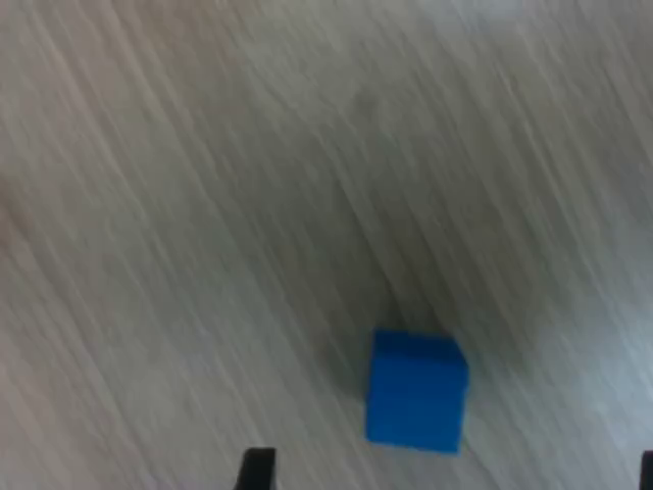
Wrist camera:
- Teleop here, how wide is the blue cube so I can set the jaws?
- Roughly 1.0 inches
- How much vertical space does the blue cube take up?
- Roughly 1.0 inches
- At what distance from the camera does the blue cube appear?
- Roughly 6.6 inches
